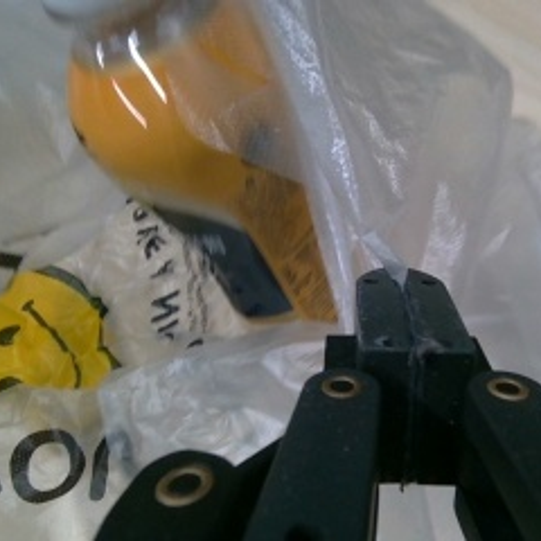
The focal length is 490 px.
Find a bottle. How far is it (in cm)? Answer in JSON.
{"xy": [176, 95], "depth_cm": 9.6}
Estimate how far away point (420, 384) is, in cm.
7.6
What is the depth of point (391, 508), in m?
0.175
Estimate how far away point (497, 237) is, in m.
0.219
